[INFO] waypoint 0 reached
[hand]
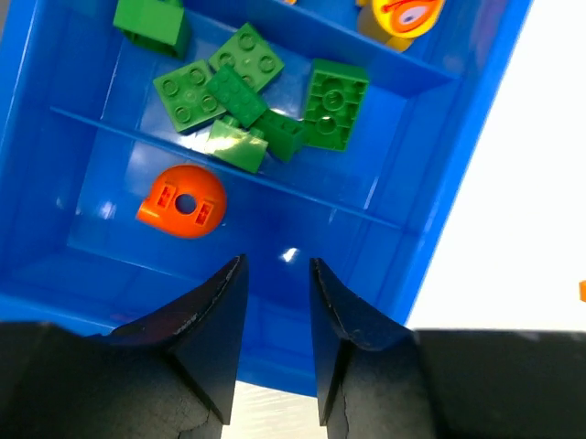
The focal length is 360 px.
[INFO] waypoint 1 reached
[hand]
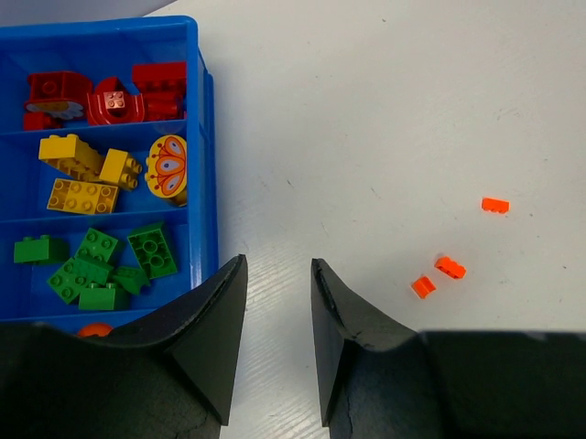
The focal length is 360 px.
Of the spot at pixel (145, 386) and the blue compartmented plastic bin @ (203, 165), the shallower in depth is the spot at pixel (145, 386).
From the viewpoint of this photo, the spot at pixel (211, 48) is 40.5cm away.
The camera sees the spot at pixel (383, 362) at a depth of 4.6cm.
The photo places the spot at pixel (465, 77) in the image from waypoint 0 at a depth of 17.4cm.
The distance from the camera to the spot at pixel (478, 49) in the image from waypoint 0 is 17.1cm.
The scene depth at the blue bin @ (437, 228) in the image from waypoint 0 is 17.0cm.
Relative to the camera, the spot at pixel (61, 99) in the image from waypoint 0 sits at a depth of 16.6cm.
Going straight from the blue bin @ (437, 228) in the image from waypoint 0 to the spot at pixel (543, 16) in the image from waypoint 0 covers 19.5cm.
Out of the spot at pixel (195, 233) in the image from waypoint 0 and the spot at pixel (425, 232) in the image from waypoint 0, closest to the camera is the spot at pixel (425, 232) in the image from waypoint 0.
